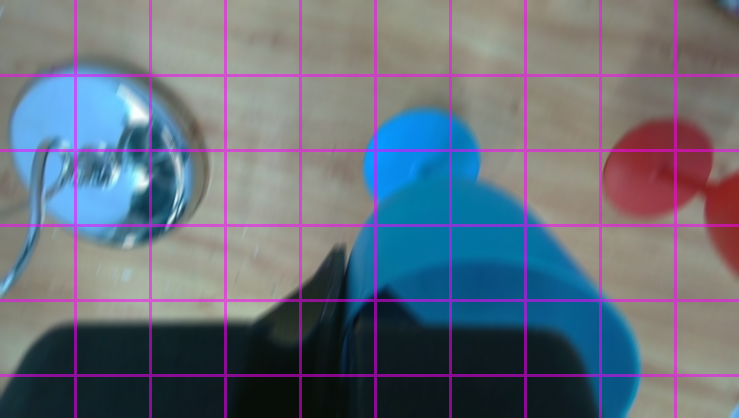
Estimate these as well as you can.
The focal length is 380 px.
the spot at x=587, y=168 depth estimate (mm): 279
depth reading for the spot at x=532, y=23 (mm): 246
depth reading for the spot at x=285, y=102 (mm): 276
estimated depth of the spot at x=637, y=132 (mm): 266
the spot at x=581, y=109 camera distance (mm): 264
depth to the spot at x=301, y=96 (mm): 274
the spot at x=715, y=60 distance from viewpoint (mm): 247
